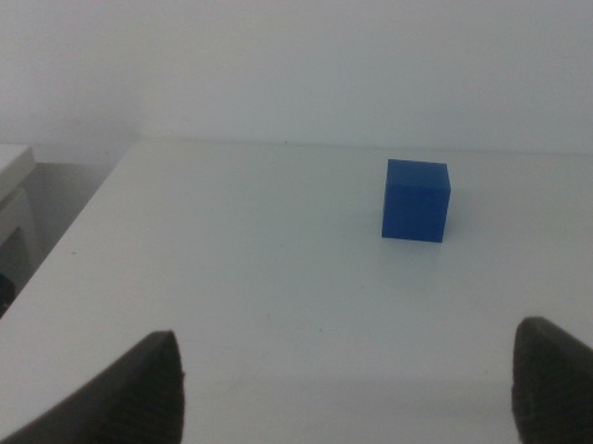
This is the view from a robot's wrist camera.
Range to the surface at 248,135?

25.3 inches

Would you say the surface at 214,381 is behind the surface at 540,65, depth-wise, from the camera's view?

No

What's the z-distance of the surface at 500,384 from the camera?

12.8 inches

